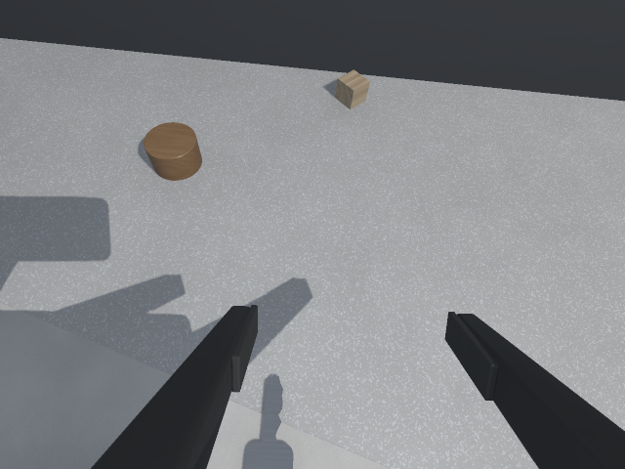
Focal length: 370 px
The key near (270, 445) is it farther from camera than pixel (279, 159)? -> No.
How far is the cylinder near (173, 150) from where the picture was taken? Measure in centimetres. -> 23.4 centimeters.
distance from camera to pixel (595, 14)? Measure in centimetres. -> 38.6 centimeters.
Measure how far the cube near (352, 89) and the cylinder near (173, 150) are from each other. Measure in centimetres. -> 13.9 centimeters.
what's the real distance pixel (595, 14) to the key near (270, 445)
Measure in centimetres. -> 50.0 centimeters.
